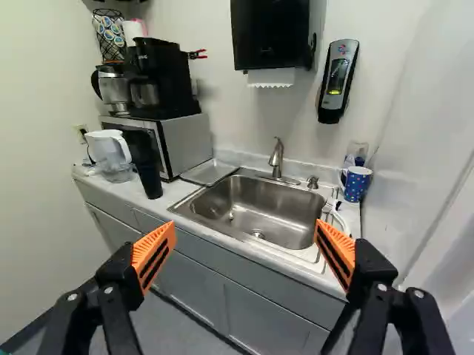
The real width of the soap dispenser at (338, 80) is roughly eleven centimetres.
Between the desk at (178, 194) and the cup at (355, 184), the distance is seventy-eight centimetres.
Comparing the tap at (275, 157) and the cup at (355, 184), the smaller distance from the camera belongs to the cup.
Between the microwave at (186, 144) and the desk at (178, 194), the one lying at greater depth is the microwave.
